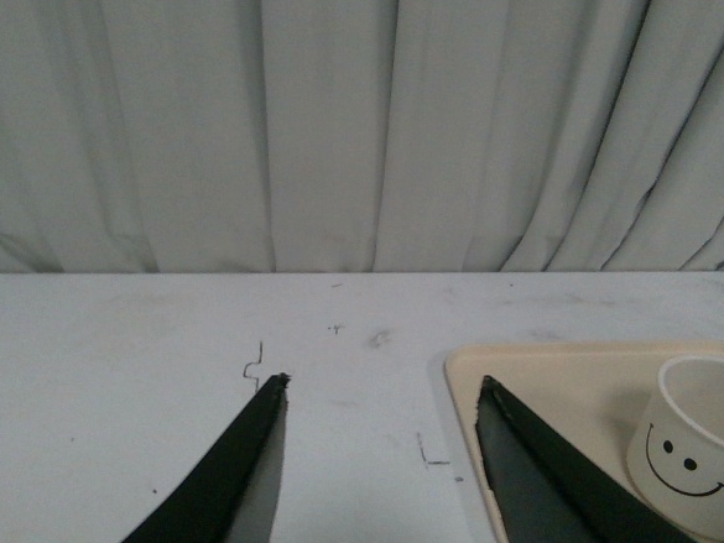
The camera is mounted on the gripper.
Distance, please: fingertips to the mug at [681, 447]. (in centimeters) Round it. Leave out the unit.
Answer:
31
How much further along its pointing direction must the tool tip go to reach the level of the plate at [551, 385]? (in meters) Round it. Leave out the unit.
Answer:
0.26
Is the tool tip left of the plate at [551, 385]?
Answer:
Yes
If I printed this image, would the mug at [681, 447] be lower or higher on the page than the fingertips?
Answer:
Lower
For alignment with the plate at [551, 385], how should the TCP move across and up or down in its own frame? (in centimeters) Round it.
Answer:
right: 20 and down: 25
